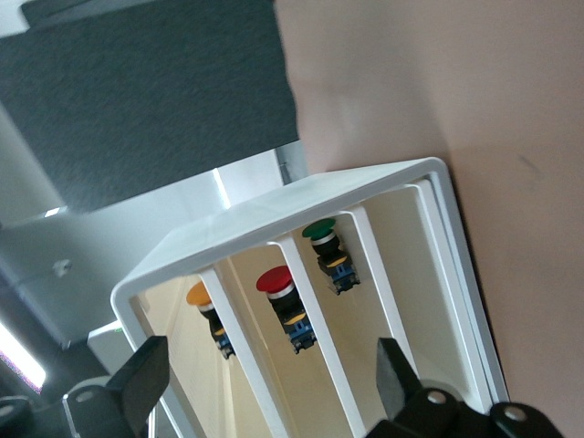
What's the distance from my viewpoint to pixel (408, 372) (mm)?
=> approx. 120 mm
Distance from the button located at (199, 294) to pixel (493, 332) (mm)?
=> approx. 282 mm
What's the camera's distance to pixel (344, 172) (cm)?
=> approx. 47.1 cm
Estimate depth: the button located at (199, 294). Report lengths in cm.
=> approx. 32.8 cm
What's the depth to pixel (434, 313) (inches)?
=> approx. 15.0 in
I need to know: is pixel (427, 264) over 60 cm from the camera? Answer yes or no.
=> no
